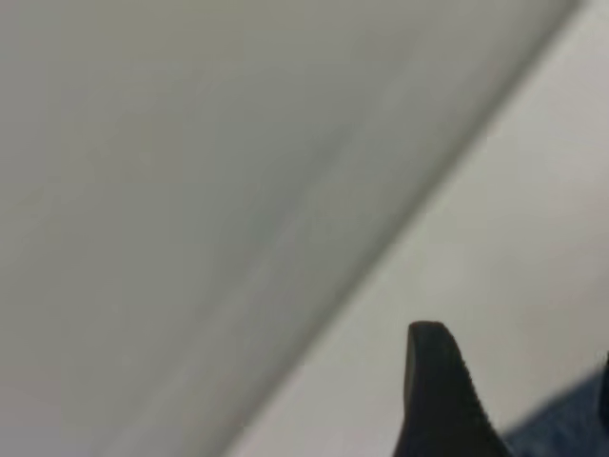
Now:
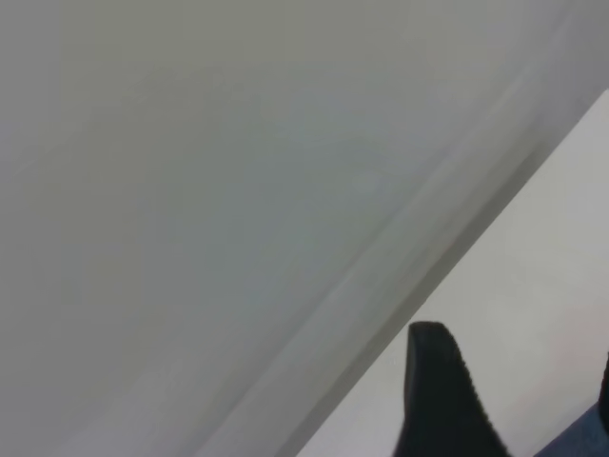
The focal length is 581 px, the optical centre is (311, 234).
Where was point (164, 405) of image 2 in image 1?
[111, 294]
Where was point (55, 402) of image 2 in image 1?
out of view
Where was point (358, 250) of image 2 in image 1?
[371, 87]
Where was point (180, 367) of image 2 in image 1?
[127, 244]
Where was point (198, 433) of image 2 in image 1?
[166, 328]
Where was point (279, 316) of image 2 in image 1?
[265, 177]
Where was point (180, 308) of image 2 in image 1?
[112, 160]
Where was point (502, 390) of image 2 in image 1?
[566, 266]
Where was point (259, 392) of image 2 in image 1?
[244, 276]
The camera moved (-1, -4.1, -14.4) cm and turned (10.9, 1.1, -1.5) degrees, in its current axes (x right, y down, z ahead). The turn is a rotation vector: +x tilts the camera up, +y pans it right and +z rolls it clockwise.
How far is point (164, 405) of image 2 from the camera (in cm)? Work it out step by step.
Same point in image 1: (111, 294)
Lens distortion: small
With the camera's turn undone = (111, 294) rotated by (-10.9, -1.1, 1.5) degrees = (87, 404)
Shift in x = 87 - 164 = -77 px
Pixels from centre = 87 - 311 = -224 px
Depth = (focal length * move right - pixels from centre * move ahead) / shift = (581 * (-1) - (-224) * (-14.4)) / (-77) = (-581 - 3225.6) / (-77) = -3806.6 / (-77) = 49.4 cm
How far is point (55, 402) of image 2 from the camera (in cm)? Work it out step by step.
Same point in image 1: out of view, so can't triangulate
Depth by eye: about 42.0 cm
